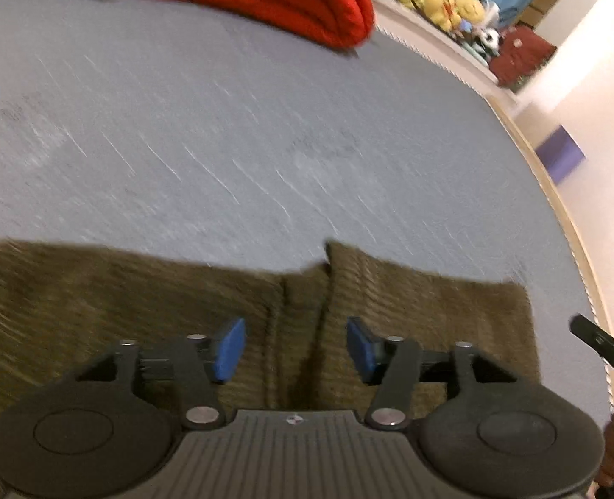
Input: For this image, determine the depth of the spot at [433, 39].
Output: Around 104.7 cm.
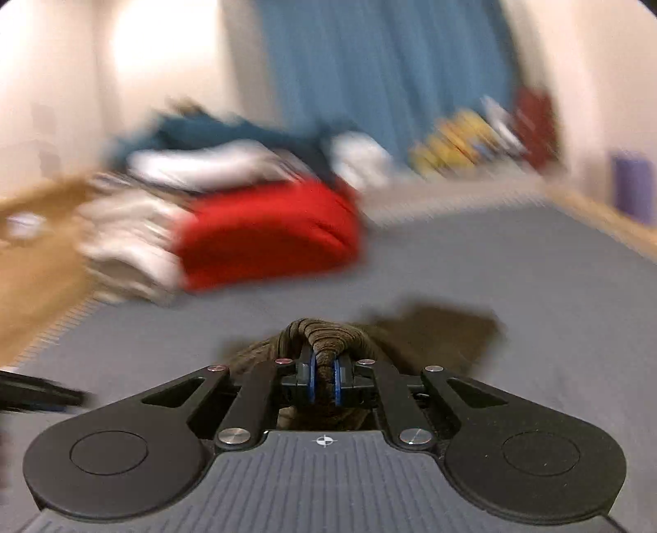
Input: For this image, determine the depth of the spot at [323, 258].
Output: Around 84.9 cm.
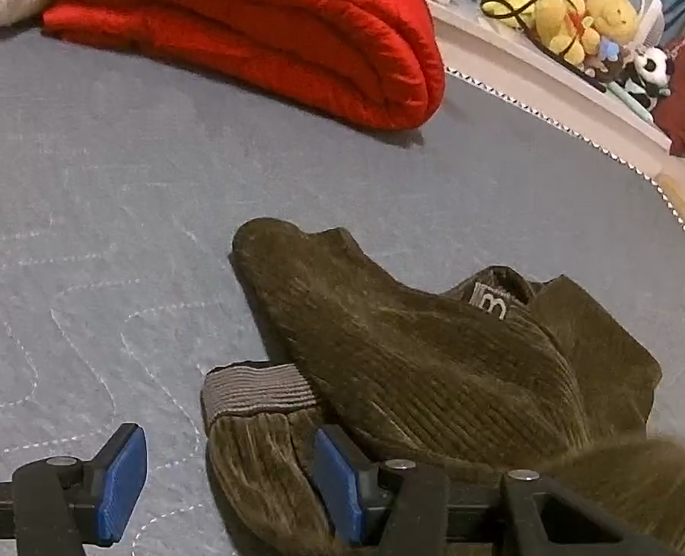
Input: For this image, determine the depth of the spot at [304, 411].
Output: Around 34.8 cm.
